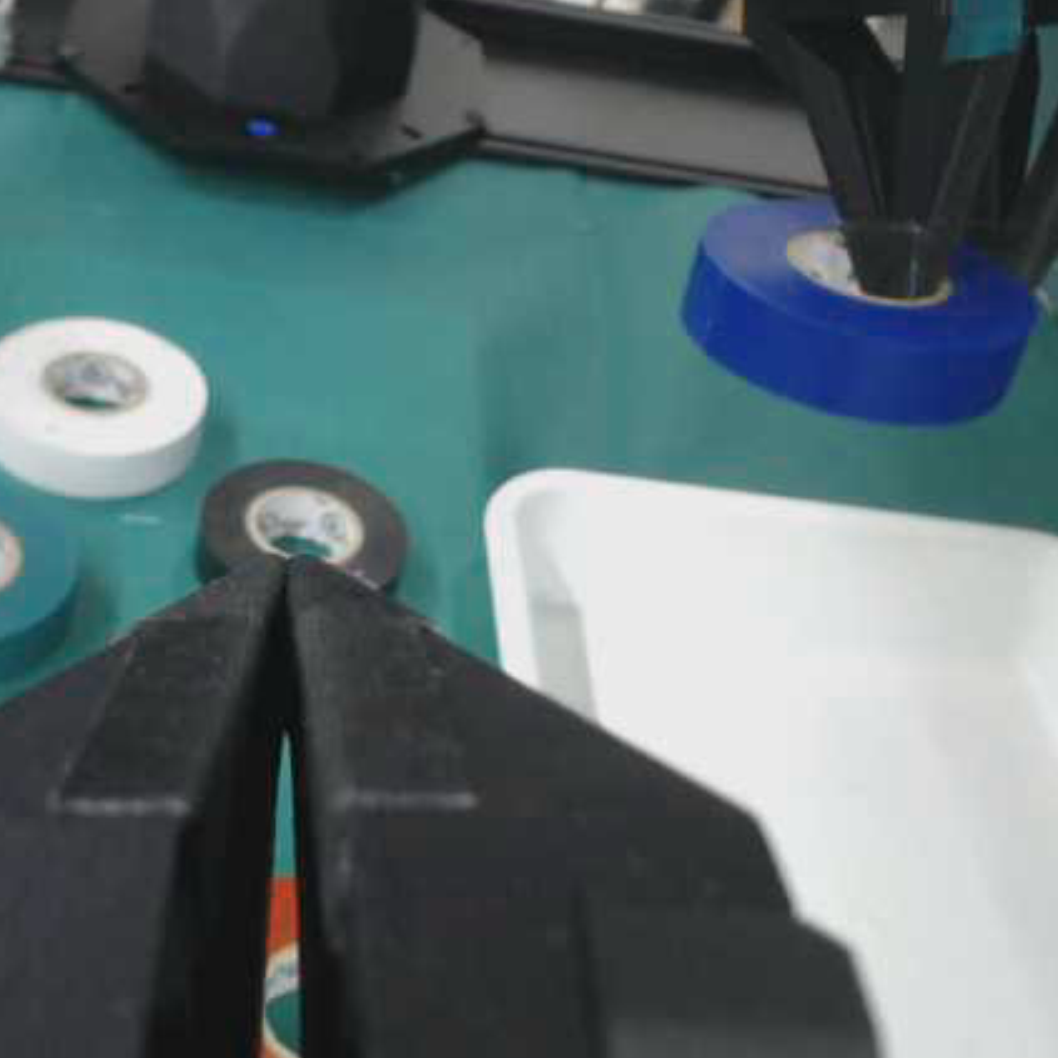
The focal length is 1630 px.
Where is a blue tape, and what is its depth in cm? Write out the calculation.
Location: (858, 312)
Edge pixels: (692, 264), (1017, 368)
Apparent size = sqrt((1017 - 692)**2 + (368 - 264)**2) = 341 px
Physical size ~ 7.2 cm
Depth = focal length * physical size / apparent size = 1630 * 7.2 / 341 = 34.4 cm
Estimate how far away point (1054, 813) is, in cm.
49.0
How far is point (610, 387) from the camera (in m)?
0.63
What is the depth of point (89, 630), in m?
0.49
